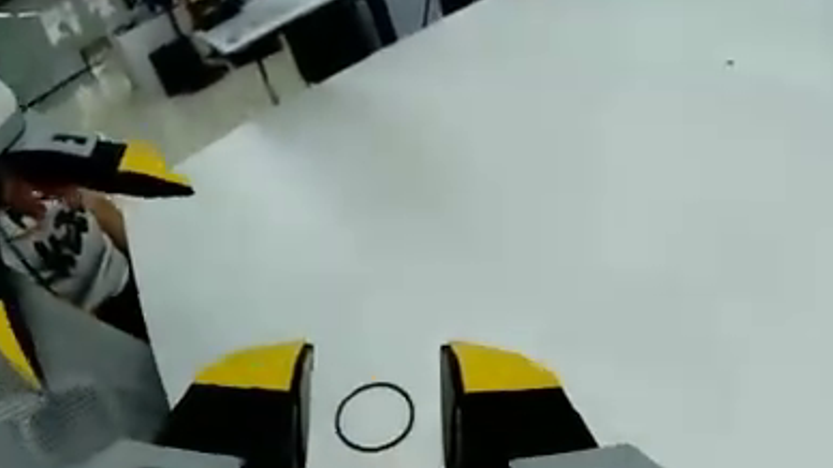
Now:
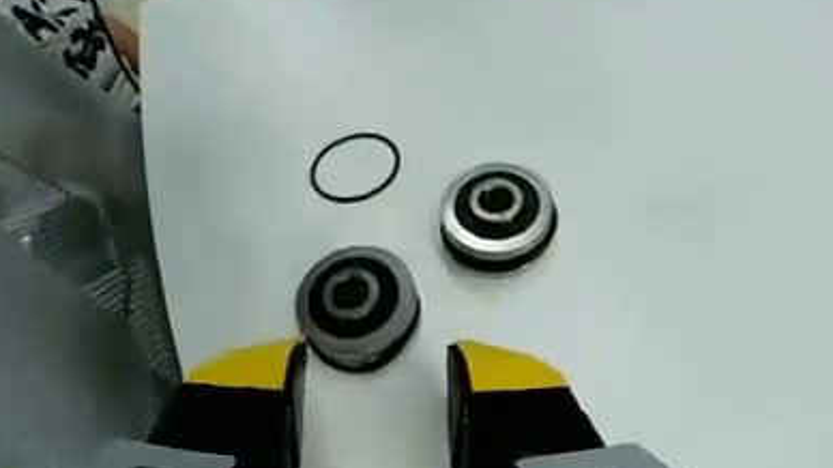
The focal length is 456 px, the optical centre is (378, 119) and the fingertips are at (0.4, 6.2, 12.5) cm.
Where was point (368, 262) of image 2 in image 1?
out of view
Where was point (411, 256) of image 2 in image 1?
out of view
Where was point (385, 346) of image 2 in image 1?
out of view
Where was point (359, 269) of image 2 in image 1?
out of view
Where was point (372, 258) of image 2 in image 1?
out of view
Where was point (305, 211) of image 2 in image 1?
[338, 462]
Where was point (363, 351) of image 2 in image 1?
out of view
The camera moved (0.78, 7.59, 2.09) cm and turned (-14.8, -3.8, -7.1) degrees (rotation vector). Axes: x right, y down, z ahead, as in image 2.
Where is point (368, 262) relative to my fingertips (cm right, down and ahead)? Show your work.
Match in image 1: out of view, so can't triangulate
Depth ≈ 15.4 cm
Right of the camera ≈ -0.3 cm
Down from the camera ≈ 5.0 cm
Offset = (right, down, depth) − fingertips = (-0.3, 5.0, 15.4) − (0.4, 6.2, 12.5) = (-0.7, -1.2, 2.9) cm
Between the fingers? no
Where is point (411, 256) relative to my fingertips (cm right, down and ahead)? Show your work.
Match in image 1: out of view, so can't triangulate
Depth ≈ 17.2 cm
Right of the camera = (x − centre x) × depth / focal length = (411 − 378) × 17.2 / 456 = 1.2 cm
Down from the camera = (y − centre y) × depth / focal length = (256 − 119) × 17.2 / 456 = 5.2 cm
Offset = (right, down, depth) − fingertips = (1.2, 5.2, 17.2) − (0.4, 6.2, 12.5) = (0.8, -1.0, 4.7) cm
Between the fingers? no
